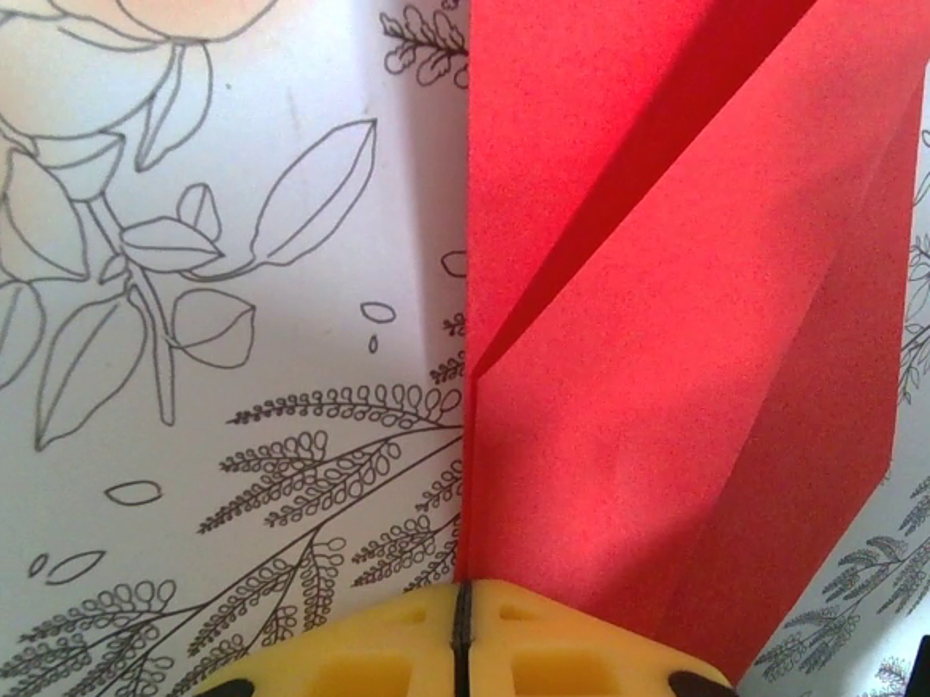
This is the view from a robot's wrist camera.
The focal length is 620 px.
- I'm aiming for the bright red creased paper sheet @ (x=692, y=165): left or right from here?
= right
- How much further along its pointing direction must the tool tip go to reach the level of the bright red creased paper sheet @ (x=692, y=165)? Measure in m. Number only.
= 0.024
